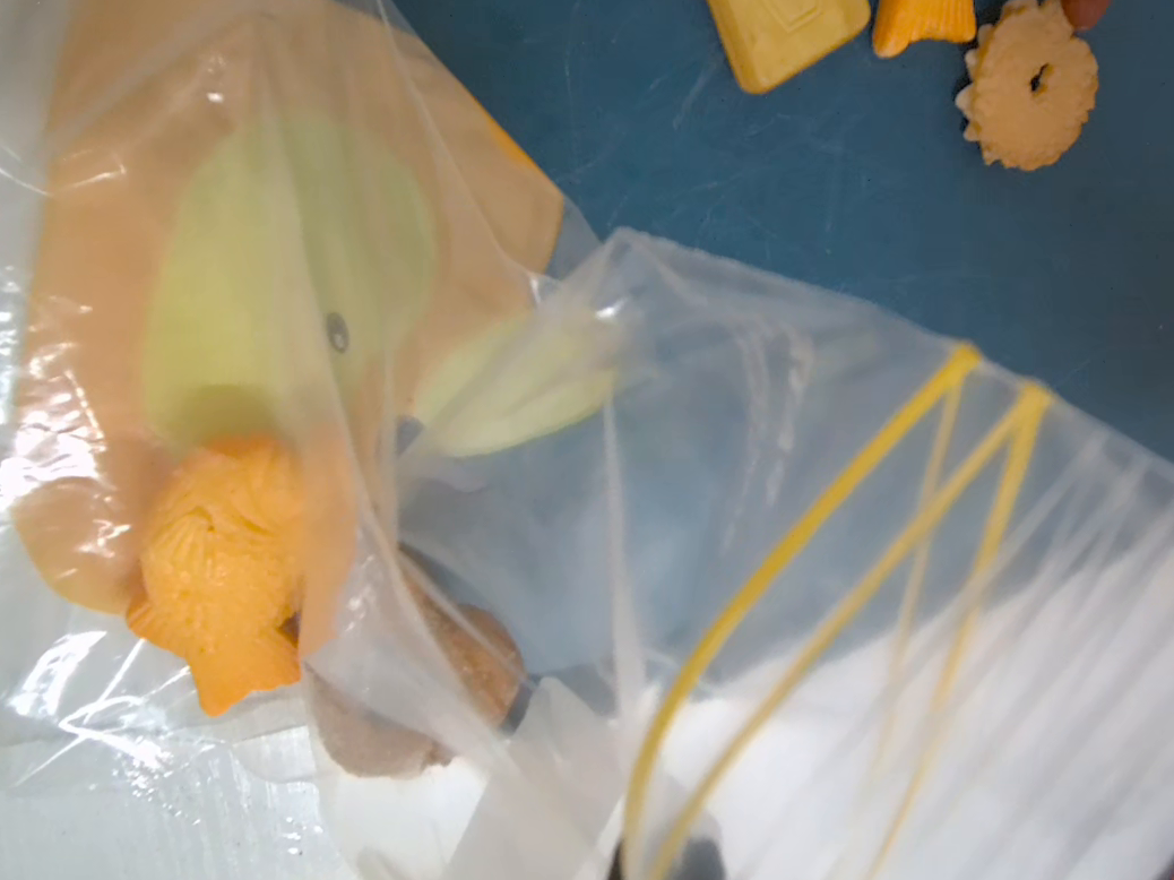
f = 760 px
I need the length of the orange fish cookie at x=222, y=571. Roughly is fine. Say it as you would aloud.
Answer: Six centimetres.
distance from camera to the orange fish cookie at x=222, y=571? Roughly is fine. Say it as you would aloud.
Answer: Fifteen centimetres.
